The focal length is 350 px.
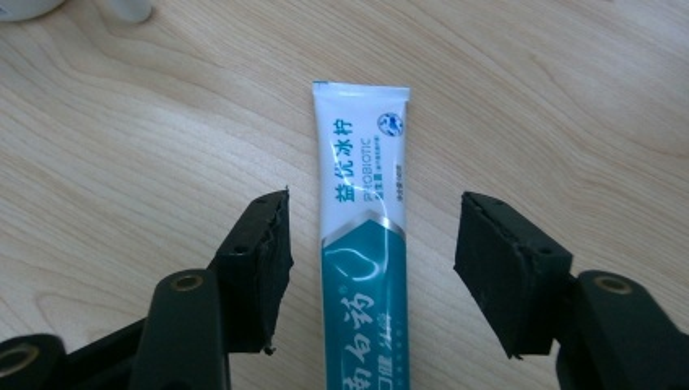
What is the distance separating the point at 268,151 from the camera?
0.169 meters

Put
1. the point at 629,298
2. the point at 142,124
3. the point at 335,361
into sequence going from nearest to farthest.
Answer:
the point at 629,298
the point at 335,361
the point at 142,124

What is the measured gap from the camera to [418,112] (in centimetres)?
17.7

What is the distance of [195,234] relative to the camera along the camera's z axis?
0.521 feet

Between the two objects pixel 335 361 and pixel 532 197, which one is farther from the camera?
pixel 532 197

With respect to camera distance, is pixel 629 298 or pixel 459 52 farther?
pixel 459 52

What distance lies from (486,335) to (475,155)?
0.277 feet

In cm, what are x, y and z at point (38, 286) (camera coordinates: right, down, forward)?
(-13.1, 4.0, 15.1)

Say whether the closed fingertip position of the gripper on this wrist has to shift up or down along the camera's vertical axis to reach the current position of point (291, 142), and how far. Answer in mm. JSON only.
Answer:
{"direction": "up", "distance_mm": 32}

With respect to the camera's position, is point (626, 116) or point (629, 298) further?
point (626, 116)

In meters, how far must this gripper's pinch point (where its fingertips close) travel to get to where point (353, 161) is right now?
0.046

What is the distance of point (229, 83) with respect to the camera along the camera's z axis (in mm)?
174

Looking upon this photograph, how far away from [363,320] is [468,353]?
0.187ft

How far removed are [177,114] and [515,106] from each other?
16.9cm

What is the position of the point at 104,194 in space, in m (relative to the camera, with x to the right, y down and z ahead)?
(-0.109, 0.000, 0.160)

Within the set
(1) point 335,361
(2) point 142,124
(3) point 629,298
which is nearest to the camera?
(3) point 629,298

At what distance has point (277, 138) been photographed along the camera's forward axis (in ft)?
0.558

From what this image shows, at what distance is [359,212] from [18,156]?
0.521ft

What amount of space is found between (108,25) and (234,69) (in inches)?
2.69

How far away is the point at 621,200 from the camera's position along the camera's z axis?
6.86 inches

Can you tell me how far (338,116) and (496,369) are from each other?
13.3 centimetres

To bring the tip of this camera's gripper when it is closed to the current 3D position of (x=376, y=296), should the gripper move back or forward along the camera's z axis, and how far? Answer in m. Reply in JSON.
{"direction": "forward", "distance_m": 0.025}

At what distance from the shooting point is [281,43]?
7.09 inches

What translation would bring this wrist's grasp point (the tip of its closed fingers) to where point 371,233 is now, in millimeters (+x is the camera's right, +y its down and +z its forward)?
(2, 9, 32)

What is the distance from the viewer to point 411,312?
158 millimetres

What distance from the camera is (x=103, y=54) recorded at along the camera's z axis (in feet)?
0.569

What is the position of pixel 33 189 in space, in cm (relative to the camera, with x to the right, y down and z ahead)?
(-14.1, -0.2, 15.9)
